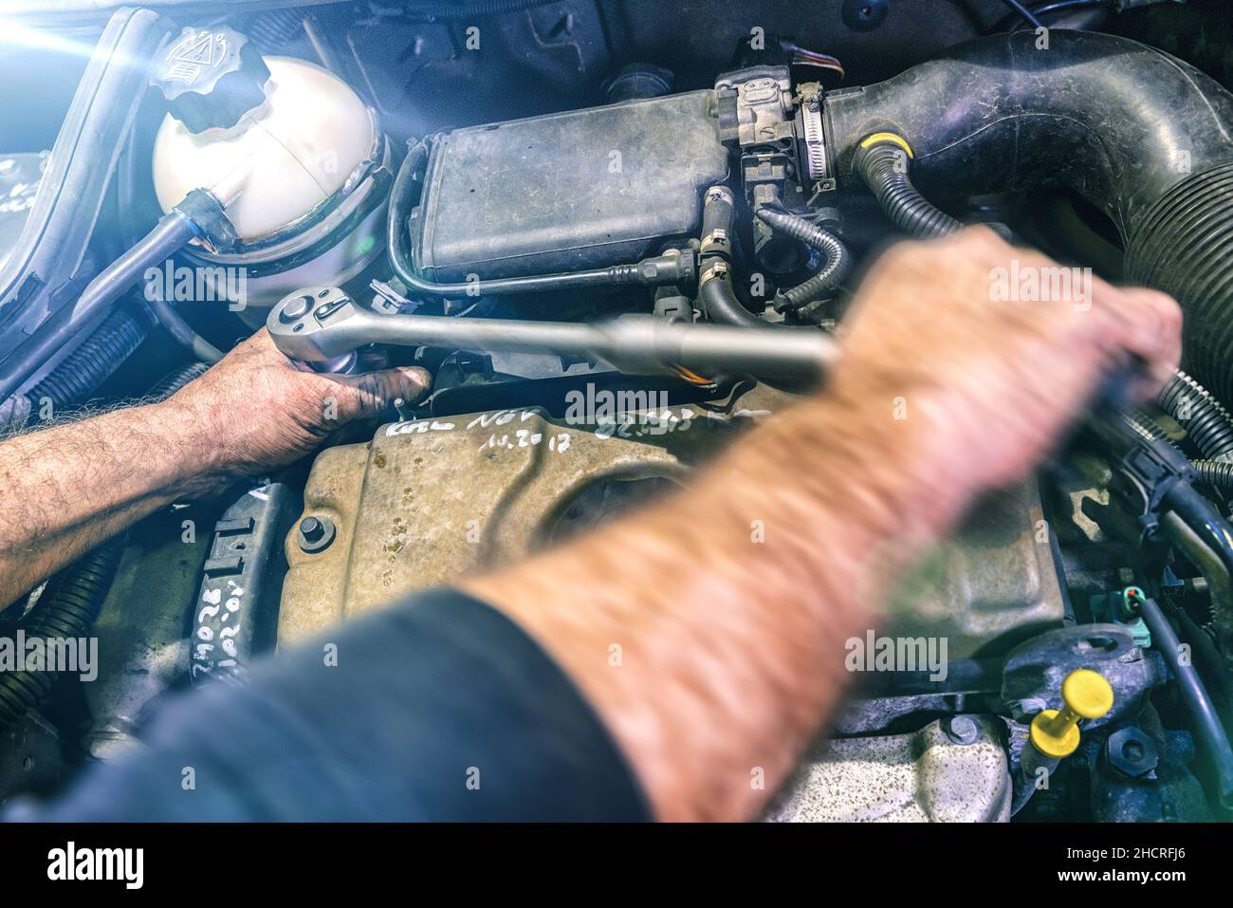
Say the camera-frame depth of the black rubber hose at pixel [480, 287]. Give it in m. 0.555
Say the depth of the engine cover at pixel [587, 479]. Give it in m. 0.503
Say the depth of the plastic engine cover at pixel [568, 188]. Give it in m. 0.556
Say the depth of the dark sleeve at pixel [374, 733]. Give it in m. 0.260
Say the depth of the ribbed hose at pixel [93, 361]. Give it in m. 0.623
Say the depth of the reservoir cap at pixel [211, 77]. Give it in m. 0.556
